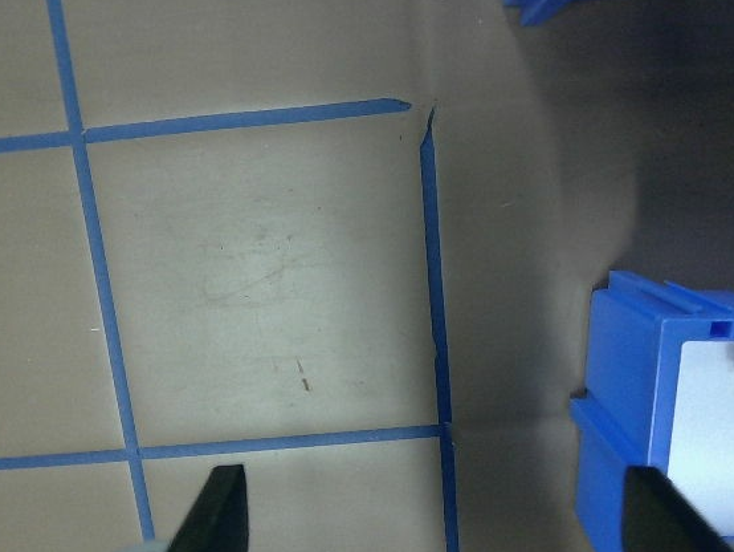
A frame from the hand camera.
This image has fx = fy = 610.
From where the picture was taken, the spot at (64,332) is about 18.0in away.
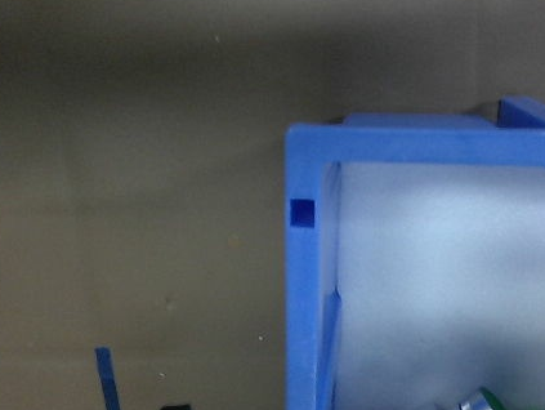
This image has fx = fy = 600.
From where the picture was taken, the spot at (123,17) is about 13.8in away.
